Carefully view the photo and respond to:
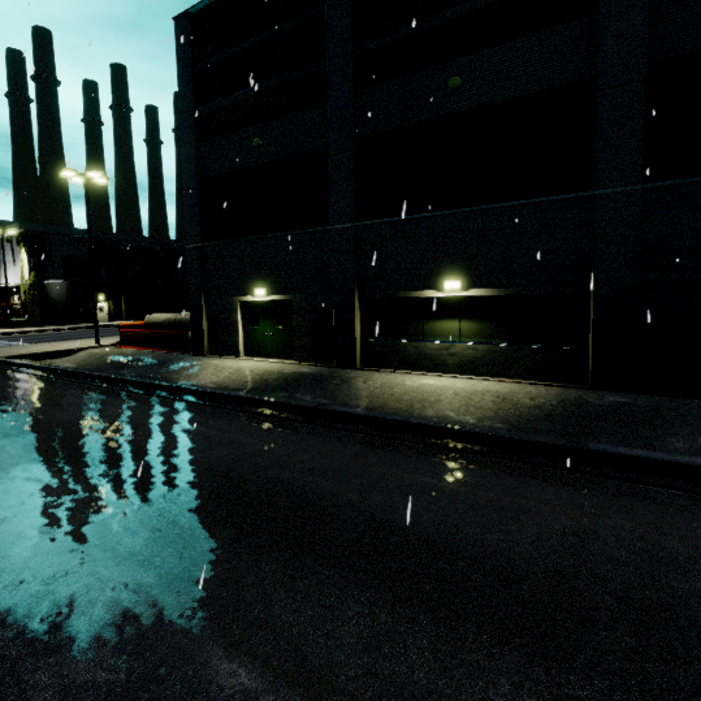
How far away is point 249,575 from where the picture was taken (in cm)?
426

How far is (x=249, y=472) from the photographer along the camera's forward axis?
668 centimetres

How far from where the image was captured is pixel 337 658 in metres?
3.32

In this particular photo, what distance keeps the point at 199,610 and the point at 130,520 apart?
207cm

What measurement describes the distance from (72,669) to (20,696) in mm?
320

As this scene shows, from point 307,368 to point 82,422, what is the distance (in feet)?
24.7

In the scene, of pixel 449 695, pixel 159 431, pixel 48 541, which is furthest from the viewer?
pixel 159 431

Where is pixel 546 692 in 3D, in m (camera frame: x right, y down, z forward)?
(1.35, 2.37, 3.09)

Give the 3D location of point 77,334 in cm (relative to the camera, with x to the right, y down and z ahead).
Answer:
(-2343, -134, 3446)

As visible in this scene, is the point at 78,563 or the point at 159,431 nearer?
the point at 78,563

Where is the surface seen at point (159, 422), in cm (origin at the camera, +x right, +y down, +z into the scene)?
(-441, 163, 943)

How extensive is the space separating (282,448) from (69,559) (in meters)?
3.75

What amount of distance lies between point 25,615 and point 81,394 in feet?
33.1

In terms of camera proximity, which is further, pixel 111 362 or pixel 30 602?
pixel 111 362

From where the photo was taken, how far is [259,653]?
336 centimetres

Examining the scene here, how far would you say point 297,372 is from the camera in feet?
47.9

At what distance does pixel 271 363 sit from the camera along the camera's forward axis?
16.7m

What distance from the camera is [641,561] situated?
4.52 meters

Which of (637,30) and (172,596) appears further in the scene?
(637,30)

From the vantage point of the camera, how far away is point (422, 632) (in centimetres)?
358

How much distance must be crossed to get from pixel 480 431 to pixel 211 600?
17.4 feet

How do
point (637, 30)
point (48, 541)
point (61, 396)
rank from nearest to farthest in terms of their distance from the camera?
point (48, 541) < point (637, 30) < point (61, 396)

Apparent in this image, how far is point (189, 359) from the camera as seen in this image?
18.2m
